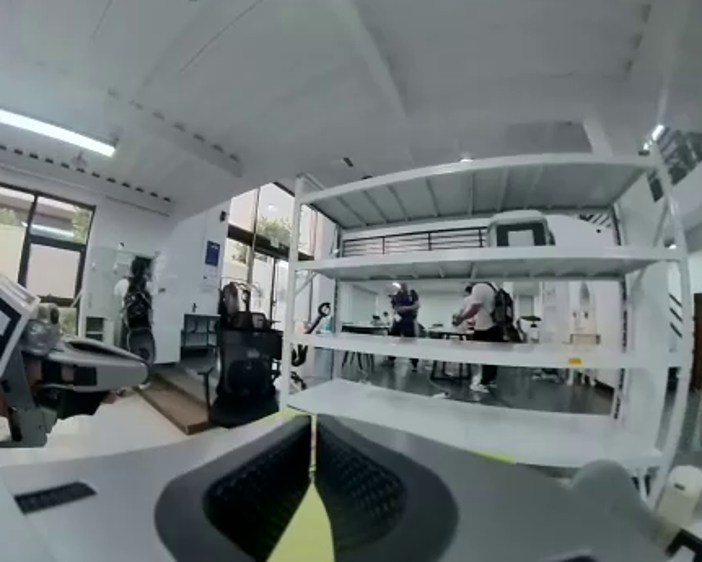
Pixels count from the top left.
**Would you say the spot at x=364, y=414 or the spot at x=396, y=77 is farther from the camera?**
spot at x=396, y=77

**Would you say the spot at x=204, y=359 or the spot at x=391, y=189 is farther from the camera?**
spot at x=204, y=359

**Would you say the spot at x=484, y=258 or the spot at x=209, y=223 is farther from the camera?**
spot at x=209, y=223

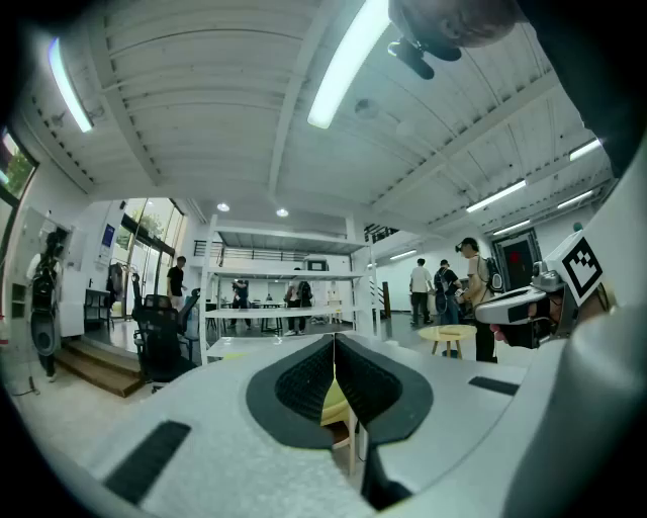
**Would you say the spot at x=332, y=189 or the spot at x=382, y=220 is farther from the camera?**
spot at x=382, y=220

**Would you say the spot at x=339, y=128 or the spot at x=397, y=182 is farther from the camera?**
spot at x=397, y=182

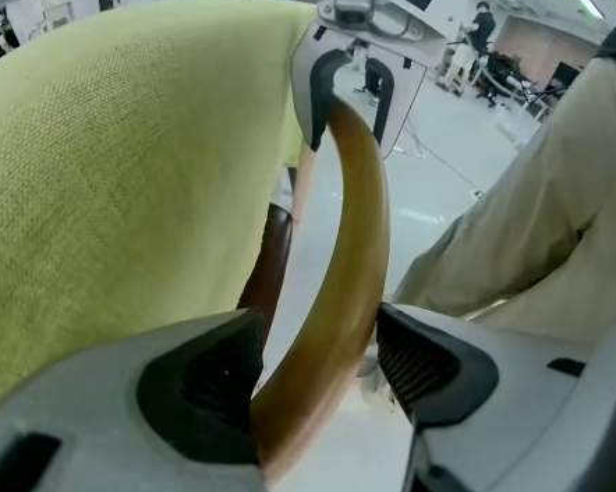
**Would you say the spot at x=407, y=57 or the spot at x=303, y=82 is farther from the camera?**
spot at x=303, y=82

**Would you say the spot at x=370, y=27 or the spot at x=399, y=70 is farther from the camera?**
spot at x=399, y=70

